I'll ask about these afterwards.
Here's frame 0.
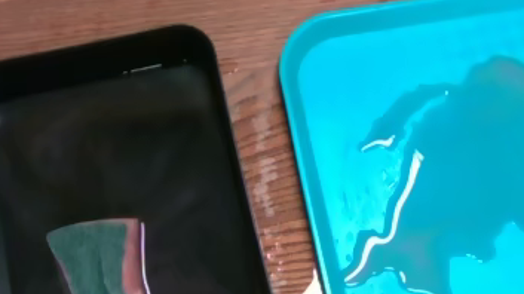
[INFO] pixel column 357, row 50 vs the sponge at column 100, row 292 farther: pixel column 357, row 50
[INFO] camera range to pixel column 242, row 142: 359 mm
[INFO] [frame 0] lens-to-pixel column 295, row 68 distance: 368 mm
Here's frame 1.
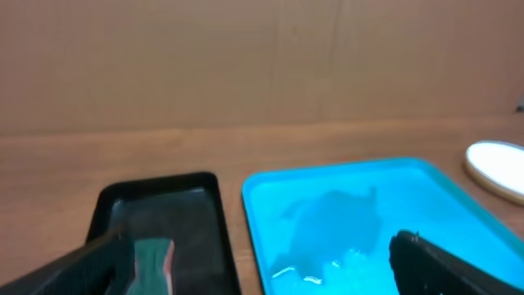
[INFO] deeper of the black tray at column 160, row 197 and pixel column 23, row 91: pixel column 23, row 91
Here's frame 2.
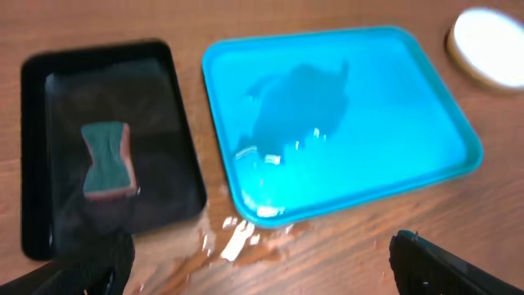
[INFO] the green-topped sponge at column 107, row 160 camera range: 318 mm
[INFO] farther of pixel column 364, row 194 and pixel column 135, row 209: pixel column 364, row 194
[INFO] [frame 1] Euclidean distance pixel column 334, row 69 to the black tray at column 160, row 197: 503 mm
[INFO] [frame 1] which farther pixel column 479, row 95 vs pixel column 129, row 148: pixel column 479, row 95
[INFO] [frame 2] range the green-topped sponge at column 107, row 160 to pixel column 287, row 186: 229 mm
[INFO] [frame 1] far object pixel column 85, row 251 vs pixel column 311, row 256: pixel column 311, row 256
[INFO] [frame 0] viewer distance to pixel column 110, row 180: 351 mm
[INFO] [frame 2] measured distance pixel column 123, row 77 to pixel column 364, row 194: 394 mm
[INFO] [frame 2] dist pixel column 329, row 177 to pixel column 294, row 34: 261 mm
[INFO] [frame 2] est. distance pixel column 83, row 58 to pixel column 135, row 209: 231 mm
